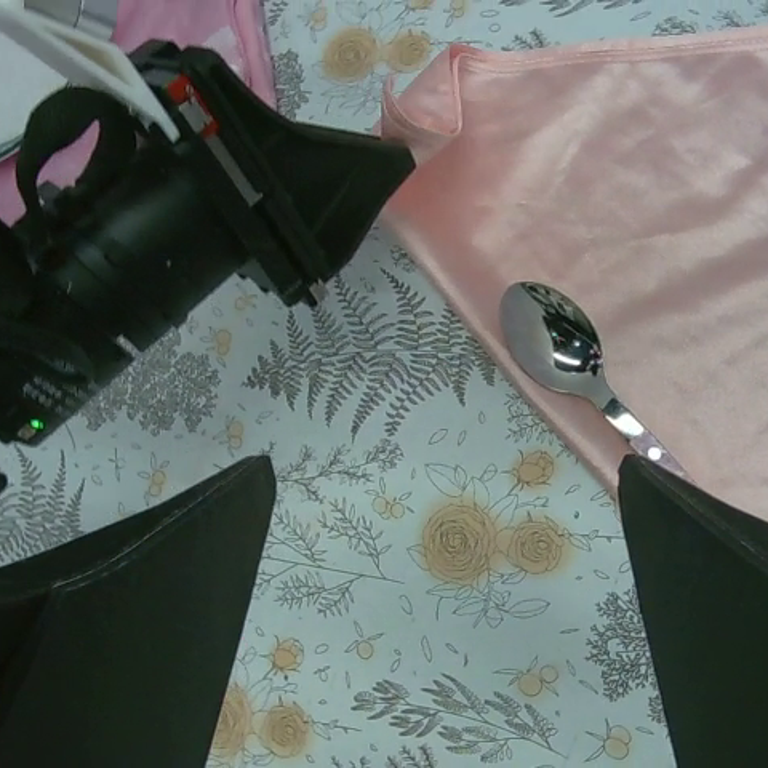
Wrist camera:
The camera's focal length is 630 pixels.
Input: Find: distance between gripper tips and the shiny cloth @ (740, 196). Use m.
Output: 0.256 meters
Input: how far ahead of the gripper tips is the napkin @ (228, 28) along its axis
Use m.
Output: 0.375 meters
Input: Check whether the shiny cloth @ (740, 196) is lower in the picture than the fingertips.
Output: no
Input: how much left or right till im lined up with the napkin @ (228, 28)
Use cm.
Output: 15.0 centimeters to the left
